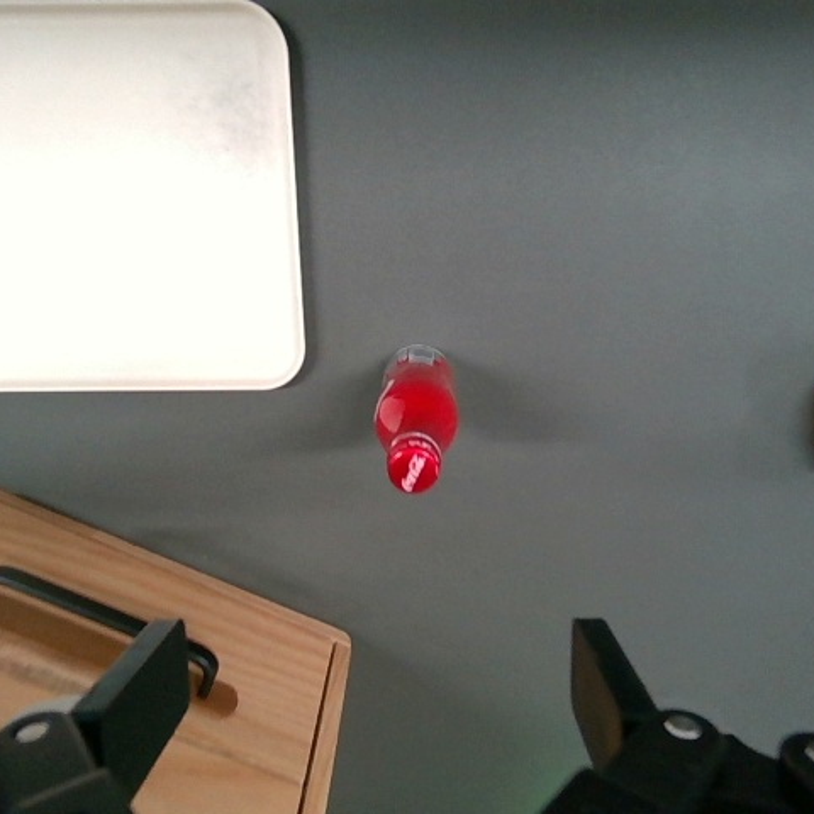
What is the depth gap between the gripper fingertips and the coke bottle at pixel column 418, row 421, along the approach direction only? Use m. Round it. Number only. 0.22
Tell me the sideways offset of the coke bottle at pixel column 418, row 421 relative to the end effector. Use m. Round it. Number only. Use signs: + is right. +0.01
From what the wrist cam shows, up or down to be dead-on the coke bottle at pixel column 418, row 421? up
